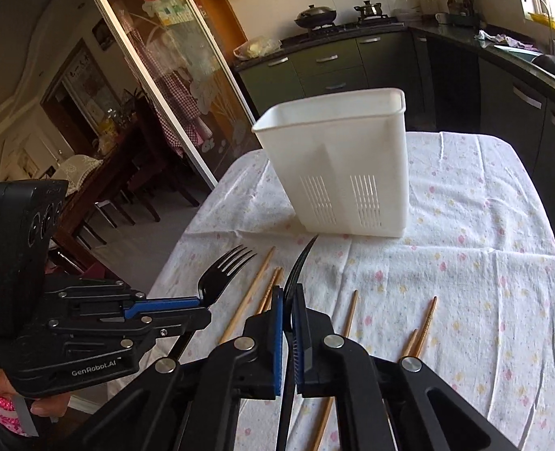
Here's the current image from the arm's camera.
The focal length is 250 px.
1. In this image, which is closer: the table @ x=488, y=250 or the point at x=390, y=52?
the table @ x=488, y=250
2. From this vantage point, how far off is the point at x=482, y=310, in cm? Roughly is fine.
around 17 cm
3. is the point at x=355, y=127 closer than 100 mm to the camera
nope
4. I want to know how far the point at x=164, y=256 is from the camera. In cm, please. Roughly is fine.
around 171 cm
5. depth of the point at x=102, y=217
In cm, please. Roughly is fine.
around 287 cm
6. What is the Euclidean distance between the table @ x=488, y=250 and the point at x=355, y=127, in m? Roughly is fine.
around 0.20 m
